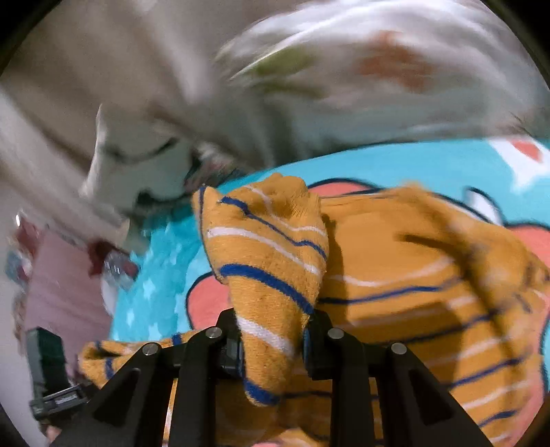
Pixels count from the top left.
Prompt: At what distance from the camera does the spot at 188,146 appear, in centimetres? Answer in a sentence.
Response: The depth at the spot at 188,146 is 33.3 cm.

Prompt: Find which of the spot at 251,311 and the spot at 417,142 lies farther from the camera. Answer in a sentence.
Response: Comparing how far the spot at 251,311 and the spot at 417,142 are from the camera, the farther is the spot at 417,142.

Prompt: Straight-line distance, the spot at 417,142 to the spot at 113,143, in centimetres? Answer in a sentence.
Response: The distance from the spot at 417,142 to the spot at 113,143 is 45.0 cm.

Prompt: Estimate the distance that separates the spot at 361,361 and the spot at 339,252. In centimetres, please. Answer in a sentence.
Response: The actual distance between the spot at 361,361 and the spot at 339,252 is close to 12.0 cm.

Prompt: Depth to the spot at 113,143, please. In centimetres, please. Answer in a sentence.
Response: The spot at 113,143 lies at roughly 24.1 cm from the camera.

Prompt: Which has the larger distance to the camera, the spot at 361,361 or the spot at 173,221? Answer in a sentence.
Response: Ranking the spot at 361,361 and the spot at 173,221 by depth, the farther comes out as the spot at 173,221.

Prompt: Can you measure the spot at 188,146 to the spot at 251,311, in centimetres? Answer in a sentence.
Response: The straight-line distance between the spot at 188,146 and the spot at 251,311 is 34.6 cm.

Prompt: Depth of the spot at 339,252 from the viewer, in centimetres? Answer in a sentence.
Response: The z-distance from the camera to the spot at 339,252 is 17.0 cm.

